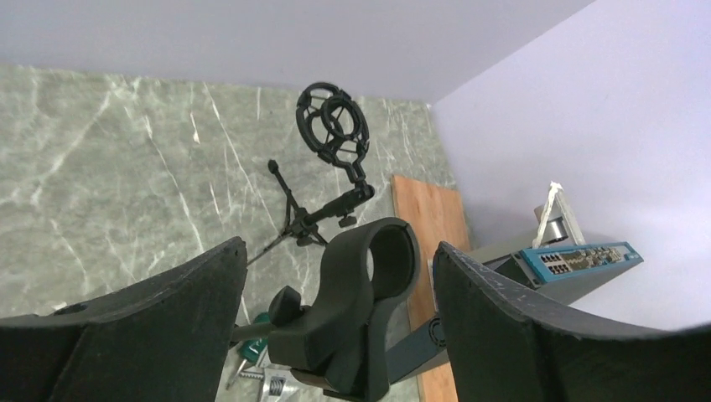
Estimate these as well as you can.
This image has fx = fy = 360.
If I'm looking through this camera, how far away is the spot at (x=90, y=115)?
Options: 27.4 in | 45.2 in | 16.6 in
16.6 in

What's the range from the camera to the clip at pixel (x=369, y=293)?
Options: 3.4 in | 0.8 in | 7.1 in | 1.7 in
7.1 in

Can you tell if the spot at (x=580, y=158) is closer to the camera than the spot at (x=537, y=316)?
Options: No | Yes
No

